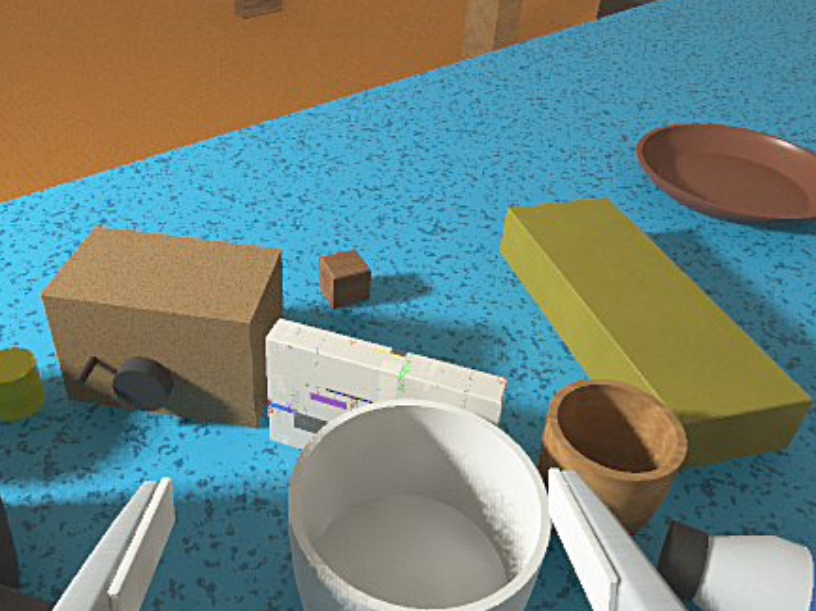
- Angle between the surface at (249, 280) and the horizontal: 0 degrees
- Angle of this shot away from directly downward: 51 degrees
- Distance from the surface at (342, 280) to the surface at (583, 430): 17.5 cm
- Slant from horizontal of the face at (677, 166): 1 degree
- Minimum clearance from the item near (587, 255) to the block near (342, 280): 10.7 cm
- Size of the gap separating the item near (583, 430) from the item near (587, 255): 2.2 cm
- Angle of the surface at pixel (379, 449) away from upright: 3 degrees
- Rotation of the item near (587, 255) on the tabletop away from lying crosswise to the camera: 72 degrees
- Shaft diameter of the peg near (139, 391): 2.9 cm
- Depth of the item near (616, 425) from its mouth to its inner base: 5.7 cm
